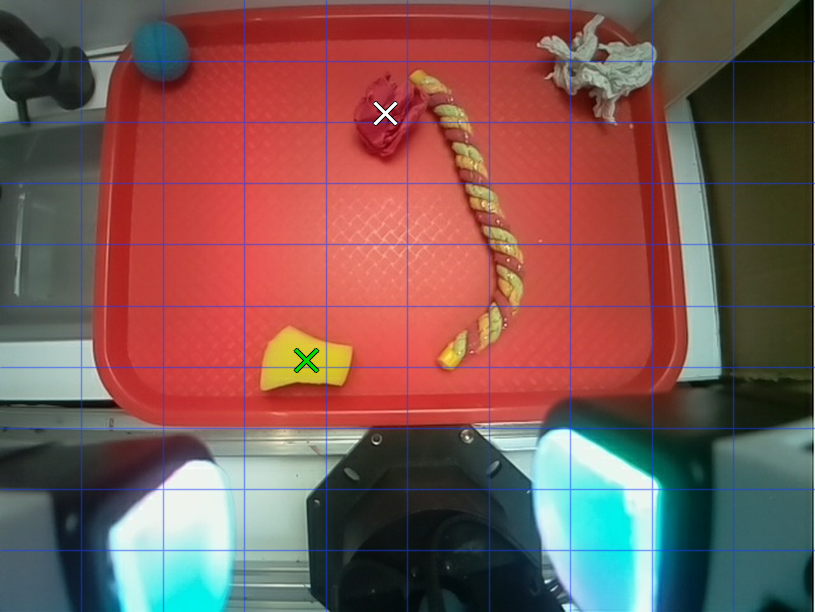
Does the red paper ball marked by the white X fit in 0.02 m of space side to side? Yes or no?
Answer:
No.
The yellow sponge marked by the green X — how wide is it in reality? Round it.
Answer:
~0.03 m.
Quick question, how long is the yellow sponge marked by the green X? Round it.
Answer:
~0.06 m.
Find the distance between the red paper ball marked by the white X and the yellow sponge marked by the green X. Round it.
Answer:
~0.18 m.
